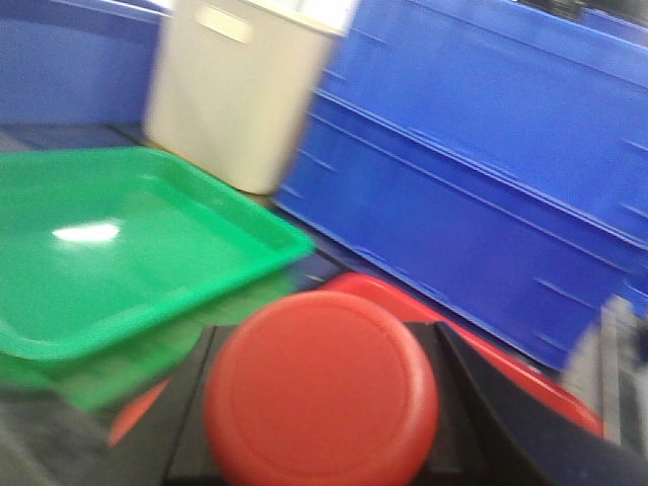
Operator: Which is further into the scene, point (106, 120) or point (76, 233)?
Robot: point (106, 120)
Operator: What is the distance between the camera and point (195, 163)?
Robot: around 0.695 meters
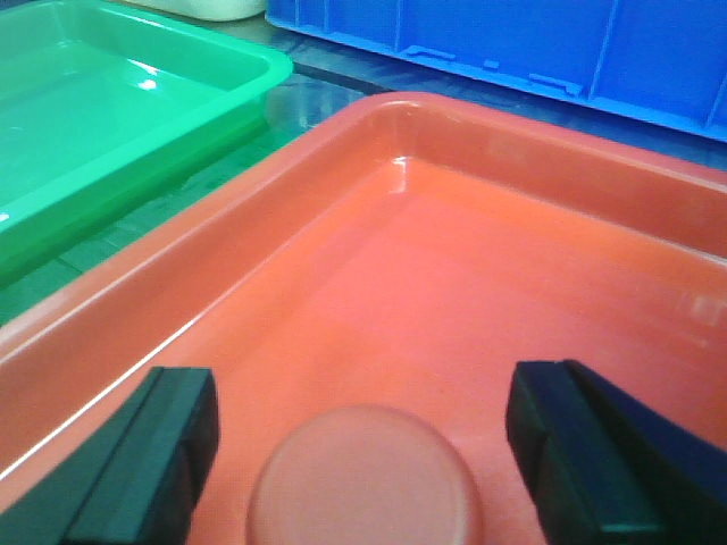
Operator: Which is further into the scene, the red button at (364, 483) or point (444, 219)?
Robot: point (444, 219)
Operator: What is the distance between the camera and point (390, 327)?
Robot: around 0.217 meters
